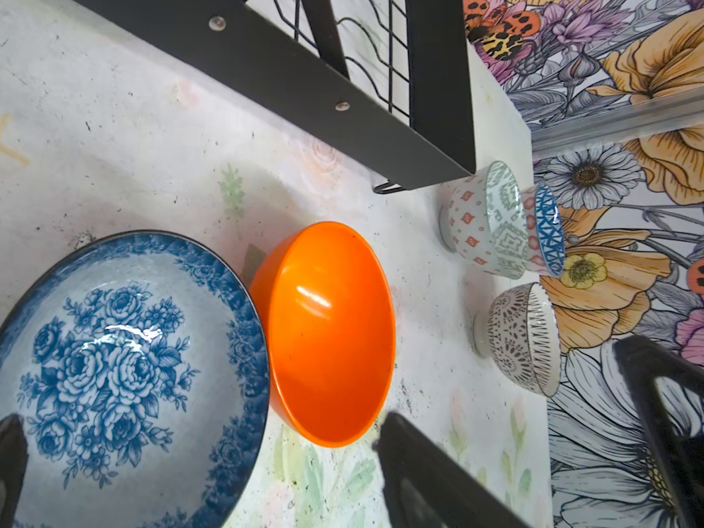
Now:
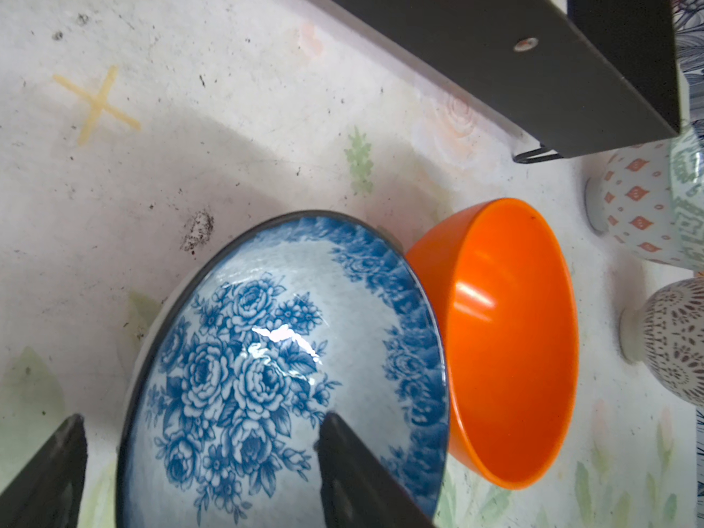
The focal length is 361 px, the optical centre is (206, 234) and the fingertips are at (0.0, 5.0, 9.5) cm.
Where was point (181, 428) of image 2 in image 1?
[55, 411]
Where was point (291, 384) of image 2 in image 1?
[160, 374]
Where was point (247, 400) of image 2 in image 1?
[120, 388]
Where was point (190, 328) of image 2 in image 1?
[65, 327]
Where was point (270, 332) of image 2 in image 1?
[141, 331]
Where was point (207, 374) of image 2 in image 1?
[83, 366]
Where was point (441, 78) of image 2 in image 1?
[306, 126]
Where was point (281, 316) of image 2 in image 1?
[151, 318]
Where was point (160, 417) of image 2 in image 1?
[34, 400]
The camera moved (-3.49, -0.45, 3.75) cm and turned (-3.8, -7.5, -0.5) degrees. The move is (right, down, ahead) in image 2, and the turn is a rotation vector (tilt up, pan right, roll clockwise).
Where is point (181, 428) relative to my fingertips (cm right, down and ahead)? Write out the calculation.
Same point in image 1: (55, 411)
Lens distortion: small
Corrected for the turn = (55, 411) rotated by (3.8, 7.5, 0.5) degrees = (110, 374)
Shift in x = 110 − 181 = -71 px
Pixels from centre = 110 − 206 = -96 px
Depth = (focal length × move right − pixels from centre × move ahead) ÷ shift = (361 × (-3.49) − (-96) × 3.75) ÷ (-71) = (-1259.89 − (-360)) ÷ (-71) = -899.89 ÷ (-71) = 12.7 cm
Right of the camera ≈ -0.9 cm
Down from the camera ≈ 6.4 cm
From the fingertips = (right, down, depth) − fingertips = (-0.9, 6.4, 12.7) − (0.0, 5.0, 9.5) = (-0.9, 1.4, 3.2) cm
Would the fingertips close on that exact spot? no
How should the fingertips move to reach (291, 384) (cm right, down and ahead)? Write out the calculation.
Same point in image 1: (160, 374)
Lens distortion: small
Corrected for the turn = (160, 374) rotated by (3.8, 7.5, 0.5) degrees = (207, 346)
Shift in x = 207 − 291 = -84 px
Pixels from centre = 207 − 206 = 1 px
Depth = (focal length × move right − pixels from centre × move ahead) ÷ shift = (361 × (-3.49) − 1 × 3.75) ÷ (-84) = (-1259.89 − 3.75) ÷ (-84) = -1263.64 ÷ (-84) = 15.0 cm
Right of the camera ≈ 3.5 cm
Down from the camera ≈ 5.9 cm
From the fingertips = (right, down, depth) − fingertips = (3.5, 5.9, 15.0) − (0.0, 5.0, 9.5) = (3.5, 0.9, 5.5) cm
Would the fingertips close on that exact spot? no
